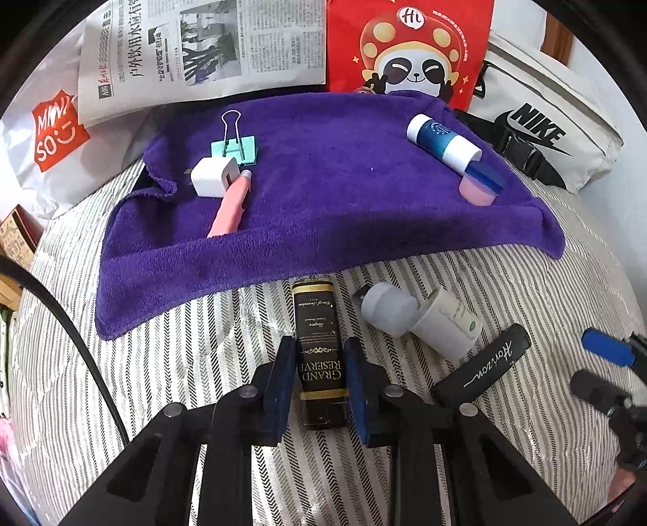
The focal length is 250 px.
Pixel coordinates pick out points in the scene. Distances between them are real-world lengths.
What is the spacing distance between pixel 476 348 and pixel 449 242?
2.80 inches

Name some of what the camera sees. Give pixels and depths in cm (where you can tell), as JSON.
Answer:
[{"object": "white cube charger plug", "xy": [214, 175], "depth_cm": 15.3}, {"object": "grey-capped white cylindrical bottle", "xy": [420, 316], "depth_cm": 11.1}, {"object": "striped grey-and-white quilt", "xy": [201, 364], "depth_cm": 12.0}, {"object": "blue-and-white tube", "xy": [442, 139], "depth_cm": 18.5}, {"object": "purple fleece towel", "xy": [323, 211]}]

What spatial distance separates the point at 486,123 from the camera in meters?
0.253

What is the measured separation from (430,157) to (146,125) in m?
0.337

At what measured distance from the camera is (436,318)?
0.107 m

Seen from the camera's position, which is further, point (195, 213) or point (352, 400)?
point (195, 213)

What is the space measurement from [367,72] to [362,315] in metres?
0.279

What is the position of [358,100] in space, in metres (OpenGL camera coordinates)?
(0.045, 0.208, -0.227)

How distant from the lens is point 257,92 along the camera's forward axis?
207 mm

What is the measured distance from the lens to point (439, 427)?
0.205 feet

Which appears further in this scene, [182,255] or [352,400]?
[182,255]

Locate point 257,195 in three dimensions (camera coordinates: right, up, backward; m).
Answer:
(-0.046, 0.064, -0.175)

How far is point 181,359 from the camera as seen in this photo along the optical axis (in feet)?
0.392

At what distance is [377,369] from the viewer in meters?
0.092

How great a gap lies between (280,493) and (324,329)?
9.0cm

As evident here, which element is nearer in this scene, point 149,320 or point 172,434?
point 172,434

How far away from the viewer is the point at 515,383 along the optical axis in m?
0.111

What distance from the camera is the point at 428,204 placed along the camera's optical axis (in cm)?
17.6
